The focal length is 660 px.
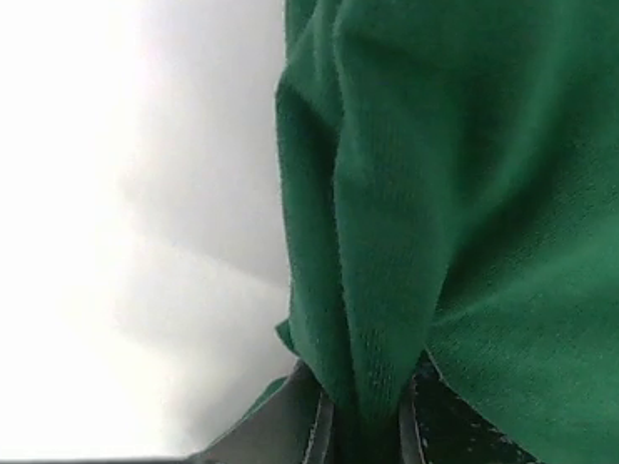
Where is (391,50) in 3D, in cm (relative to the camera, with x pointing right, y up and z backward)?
(1.4, 3.1, -11.4)

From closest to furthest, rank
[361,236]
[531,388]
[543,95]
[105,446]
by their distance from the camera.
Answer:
[361,236]
[543,95]
[531,388]
[105,446]

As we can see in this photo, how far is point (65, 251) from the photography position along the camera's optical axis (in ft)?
0.57

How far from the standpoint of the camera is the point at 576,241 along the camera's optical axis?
0.472ft

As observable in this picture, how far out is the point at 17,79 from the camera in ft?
0.52

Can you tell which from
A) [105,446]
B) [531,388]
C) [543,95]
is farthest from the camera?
[105,446]

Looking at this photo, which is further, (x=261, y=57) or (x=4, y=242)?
(x=4, y=242)

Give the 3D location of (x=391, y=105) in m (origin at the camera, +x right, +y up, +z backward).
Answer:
(0.014, 0.022, -0.114)

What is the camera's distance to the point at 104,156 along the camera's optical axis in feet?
0.53

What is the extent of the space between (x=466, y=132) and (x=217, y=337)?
0.09 m

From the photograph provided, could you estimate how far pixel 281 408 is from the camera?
97 mm

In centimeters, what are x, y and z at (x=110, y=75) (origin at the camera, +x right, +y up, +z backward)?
(-4.5, 3.5, -15.4)

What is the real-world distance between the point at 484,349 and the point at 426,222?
0.05m

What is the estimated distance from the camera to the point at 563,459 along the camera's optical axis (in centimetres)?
17.2

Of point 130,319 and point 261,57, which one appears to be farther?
point 130,319

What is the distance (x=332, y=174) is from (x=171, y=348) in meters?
0.09

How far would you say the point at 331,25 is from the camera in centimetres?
11.3

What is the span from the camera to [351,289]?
10.9 cm

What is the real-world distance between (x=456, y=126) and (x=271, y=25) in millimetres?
46

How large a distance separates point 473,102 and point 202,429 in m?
0.12

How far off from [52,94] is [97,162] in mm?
18

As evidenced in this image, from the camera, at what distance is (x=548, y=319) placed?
15.2 centimetres
